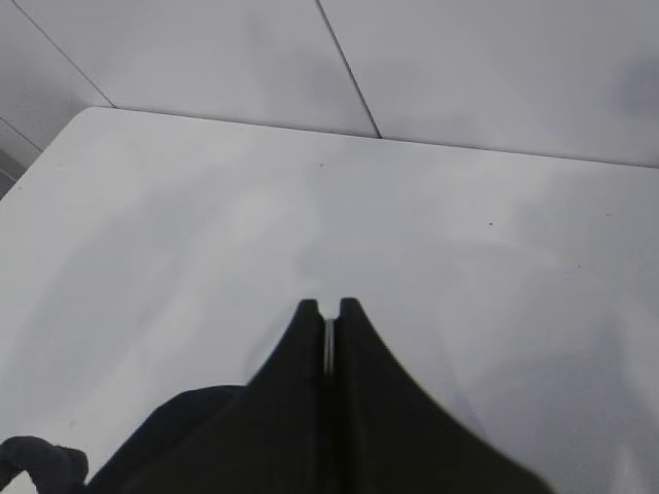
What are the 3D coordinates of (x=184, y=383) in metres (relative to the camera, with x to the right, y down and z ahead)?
(-0.111, 0.117, 0.383)

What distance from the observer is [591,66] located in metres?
0.288

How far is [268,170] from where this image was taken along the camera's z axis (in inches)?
19.00

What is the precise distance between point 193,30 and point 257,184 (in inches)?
5.69

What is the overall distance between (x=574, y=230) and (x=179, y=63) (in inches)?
15.23

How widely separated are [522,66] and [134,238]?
0.386m

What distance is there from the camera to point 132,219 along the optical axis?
0.527 metres

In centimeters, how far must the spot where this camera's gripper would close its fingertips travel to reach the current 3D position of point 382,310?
23.5

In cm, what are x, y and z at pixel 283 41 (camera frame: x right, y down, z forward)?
(-3.7, -14.6, 39.6)

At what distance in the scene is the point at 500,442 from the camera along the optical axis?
0.278 metres

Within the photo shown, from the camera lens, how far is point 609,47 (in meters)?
0.273

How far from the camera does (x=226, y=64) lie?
0.461 m

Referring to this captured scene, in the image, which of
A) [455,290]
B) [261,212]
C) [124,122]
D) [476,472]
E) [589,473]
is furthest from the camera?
[124,122]

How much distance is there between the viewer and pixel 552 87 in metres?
0.314

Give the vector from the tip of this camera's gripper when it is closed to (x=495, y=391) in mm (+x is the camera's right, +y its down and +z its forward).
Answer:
(96, 69, 172)

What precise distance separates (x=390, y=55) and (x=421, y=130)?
0.077 meters

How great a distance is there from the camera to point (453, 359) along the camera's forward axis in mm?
312

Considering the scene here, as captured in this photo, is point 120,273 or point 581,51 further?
point 120,273

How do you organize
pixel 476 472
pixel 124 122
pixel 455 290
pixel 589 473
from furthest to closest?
1. pixel 124 122
2. pixel 455 290
3. pixel 589 473
4. pixel 476 472

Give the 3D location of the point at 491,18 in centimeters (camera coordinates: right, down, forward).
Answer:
(9.1, -12.0, 29.1)

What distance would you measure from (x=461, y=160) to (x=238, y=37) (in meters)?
0.208

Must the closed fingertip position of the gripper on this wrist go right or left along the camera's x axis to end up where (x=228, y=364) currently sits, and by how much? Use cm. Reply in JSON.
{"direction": "left", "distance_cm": 7.6}

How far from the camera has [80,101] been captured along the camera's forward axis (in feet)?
2.323

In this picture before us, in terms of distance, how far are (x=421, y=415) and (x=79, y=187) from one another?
0.622m

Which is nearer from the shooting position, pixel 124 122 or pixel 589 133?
pixel 589 133

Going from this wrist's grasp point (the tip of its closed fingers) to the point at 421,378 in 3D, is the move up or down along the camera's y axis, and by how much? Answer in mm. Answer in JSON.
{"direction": "down", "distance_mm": 67}

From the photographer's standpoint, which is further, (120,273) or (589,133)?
(120,273)
